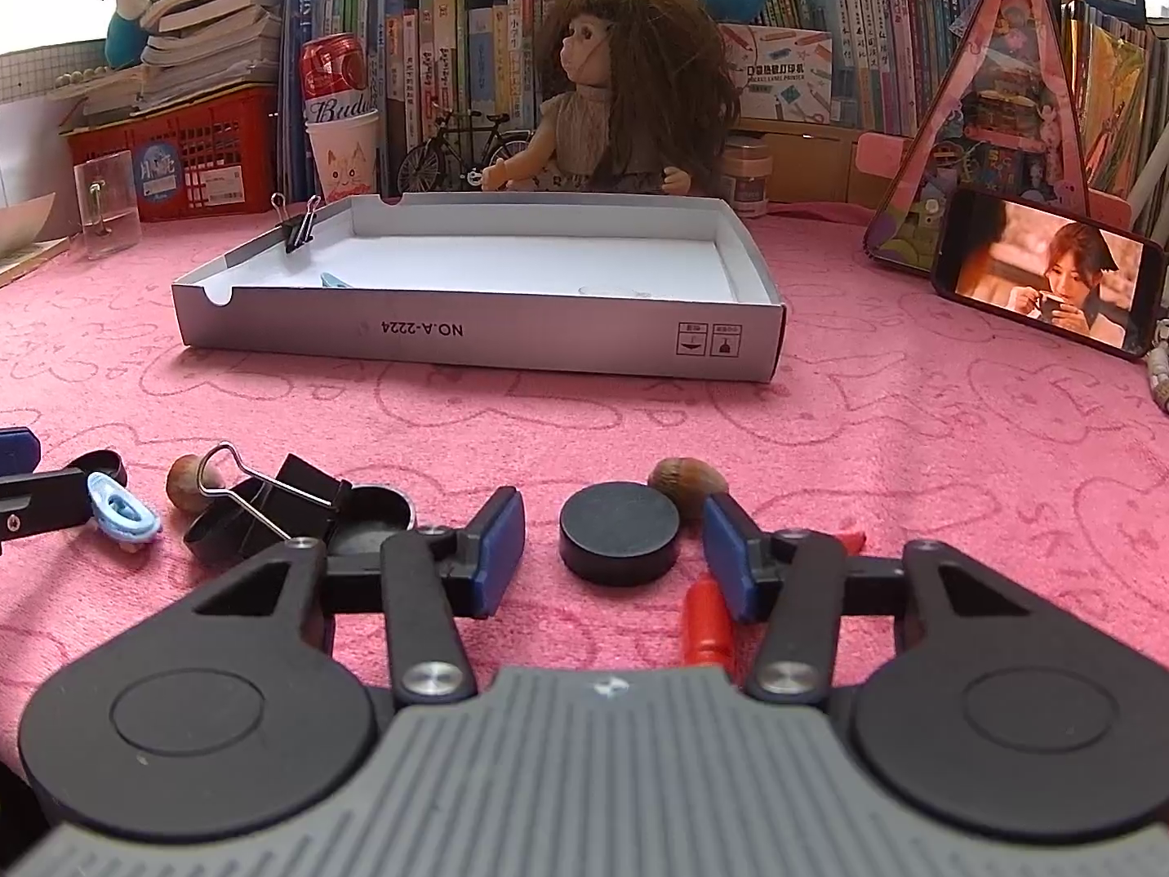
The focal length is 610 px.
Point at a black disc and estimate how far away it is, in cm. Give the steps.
Pixel: (618, 542)
Edge pixels: (559, 534), (679, 534)
Span in the image = 679 - 559 = 120 px
Physical span: about 3.1 cm
Depth = focal length * physical span / span in the image = 610 * 3.1 / 120 = 15.8 cm
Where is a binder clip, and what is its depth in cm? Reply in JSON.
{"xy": [273, 504], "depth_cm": 14.2}
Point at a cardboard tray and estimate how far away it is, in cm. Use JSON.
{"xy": [490, 336], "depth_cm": 25.3}
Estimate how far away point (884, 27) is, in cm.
51.8
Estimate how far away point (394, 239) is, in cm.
45.2
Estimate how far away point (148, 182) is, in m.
0.598
